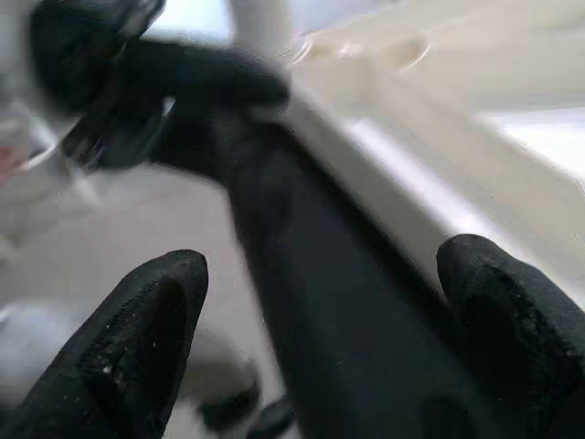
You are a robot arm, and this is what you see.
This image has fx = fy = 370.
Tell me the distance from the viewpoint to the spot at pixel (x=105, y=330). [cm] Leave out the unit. 6.5
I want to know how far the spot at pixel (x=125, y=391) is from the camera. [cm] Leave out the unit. 6.2
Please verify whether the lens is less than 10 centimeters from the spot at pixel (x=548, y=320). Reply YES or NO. YES
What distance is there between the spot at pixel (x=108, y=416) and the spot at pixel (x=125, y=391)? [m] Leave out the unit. 0.005
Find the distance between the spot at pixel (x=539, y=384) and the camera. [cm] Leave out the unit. 6.1
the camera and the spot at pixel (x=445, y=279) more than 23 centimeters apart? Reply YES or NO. NO
